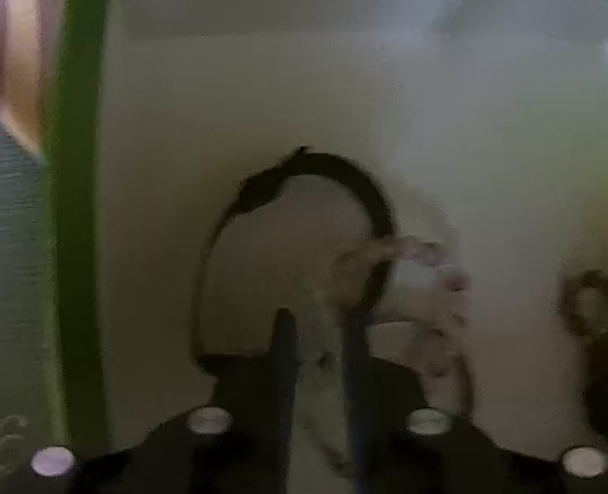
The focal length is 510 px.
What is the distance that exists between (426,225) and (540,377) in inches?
2.95

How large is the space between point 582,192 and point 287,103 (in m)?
0.128

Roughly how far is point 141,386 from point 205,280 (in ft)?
0.140

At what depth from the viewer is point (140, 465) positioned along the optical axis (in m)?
0.070

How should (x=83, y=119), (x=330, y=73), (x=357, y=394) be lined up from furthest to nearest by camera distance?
1. (x=330, y=73)
2. (x=83, y=119)
3. (x=357, y=394)

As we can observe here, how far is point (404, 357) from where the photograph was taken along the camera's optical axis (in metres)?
0.172

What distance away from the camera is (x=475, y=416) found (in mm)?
171

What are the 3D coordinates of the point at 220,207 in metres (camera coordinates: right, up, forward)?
(-0.029, 0.013, 0.173)

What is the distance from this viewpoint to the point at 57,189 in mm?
101

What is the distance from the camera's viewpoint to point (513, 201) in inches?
7.33

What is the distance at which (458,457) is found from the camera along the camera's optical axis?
71 mm

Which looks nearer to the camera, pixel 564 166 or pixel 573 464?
pixel 573 464

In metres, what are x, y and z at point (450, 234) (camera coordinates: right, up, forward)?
(0.053, 0.004, 0.181)

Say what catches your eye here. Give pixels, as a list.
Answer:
- black band (319, 170)
- pale pink bead bracelet (427, 266)

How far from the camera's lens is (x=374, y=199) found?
17.6cm

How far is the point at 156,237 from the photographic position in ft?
0.555

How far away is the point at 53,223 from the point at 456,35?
169mm

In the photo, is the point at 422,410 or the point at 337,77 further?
the point at 337,77
